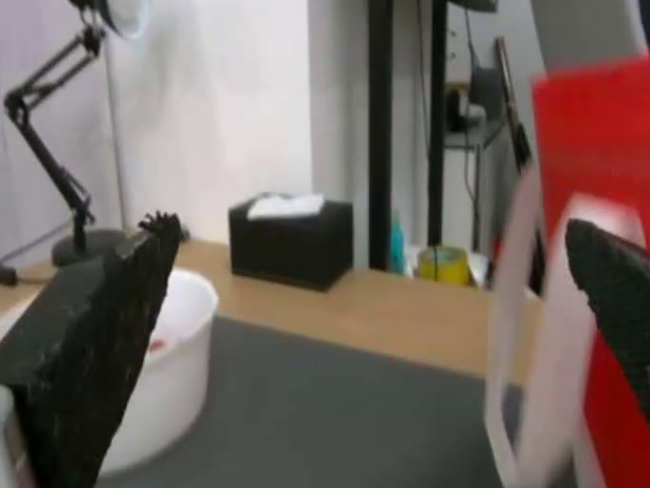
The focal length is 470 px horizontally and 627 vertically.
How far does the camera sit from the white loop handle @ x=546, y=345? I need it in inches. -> 9.0 inches.
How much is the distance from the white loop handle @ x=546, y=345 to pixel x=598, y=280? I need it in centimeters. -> 12.6 centimeters.
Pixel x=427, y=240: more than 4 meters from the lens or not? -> No.
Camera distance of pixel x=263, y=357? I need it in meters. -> 0.639 meters.
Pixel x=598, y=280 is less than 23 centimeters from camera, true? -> Yes.
